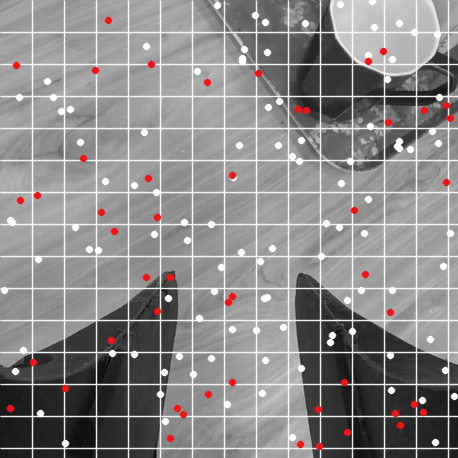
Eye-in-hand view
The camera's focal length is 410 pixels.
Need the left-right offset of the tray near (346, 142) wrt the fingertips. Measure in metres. The side-to-side move that centers the gripper on the tray near (346, 142) is 0.102 metres right.
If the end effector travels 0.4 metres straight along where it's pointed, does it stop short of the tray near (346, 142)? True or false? false
